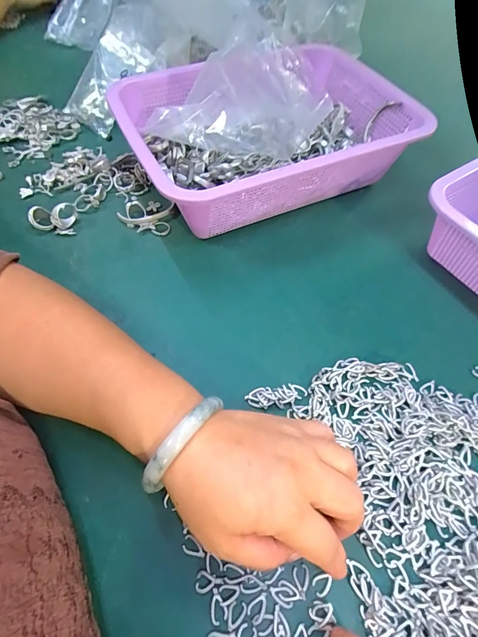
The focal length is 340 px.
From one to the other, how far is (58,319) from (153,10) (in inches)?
17.89

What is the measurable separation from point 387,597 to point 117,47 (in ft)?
2.103

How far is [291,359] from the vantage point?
0.294 meters

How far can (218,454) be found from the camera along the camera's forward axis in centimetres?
18.7

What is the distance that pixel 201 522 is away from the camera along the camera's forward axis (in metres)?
0.180

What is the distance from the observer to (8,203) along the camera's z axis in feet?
1.247

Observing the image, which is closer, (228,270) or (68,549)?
(68,549)

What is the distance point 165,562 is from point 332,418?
149 millimetres

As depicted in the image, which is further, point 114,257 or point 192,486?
point 114,257

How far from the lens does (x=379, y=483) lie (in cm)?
24.1

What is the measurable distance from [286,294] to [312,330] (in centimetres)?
4.4

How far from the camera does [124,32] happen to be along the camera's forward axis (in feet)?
1.513

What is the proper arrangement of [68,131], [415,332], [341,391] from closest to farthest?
[341,391]
[415,332]
[68,131]

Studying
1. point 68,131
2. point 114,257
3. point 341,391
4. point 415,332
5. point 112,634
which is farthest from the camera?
point 68,131

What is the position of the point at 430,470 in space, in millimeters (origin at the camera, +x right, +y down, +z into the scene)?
(135, 107, 243)

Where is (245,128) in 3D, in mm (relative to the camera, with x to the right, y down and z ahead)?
(8, -225, 408)

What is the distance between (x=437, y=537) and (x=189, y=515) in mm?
168

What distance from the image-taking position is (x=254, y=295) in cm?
32.9

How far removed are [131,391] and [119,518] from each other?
3.64 inches

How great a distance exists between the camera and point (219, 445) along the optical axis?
19.0 cm

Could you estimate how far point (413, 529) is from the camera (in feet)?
0.743

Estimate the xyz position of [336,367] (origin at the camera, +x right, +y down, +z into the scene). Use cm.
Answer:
(8.2, 4.2, 29.0)

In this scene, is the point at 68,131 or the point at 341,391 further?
the point at 68,131
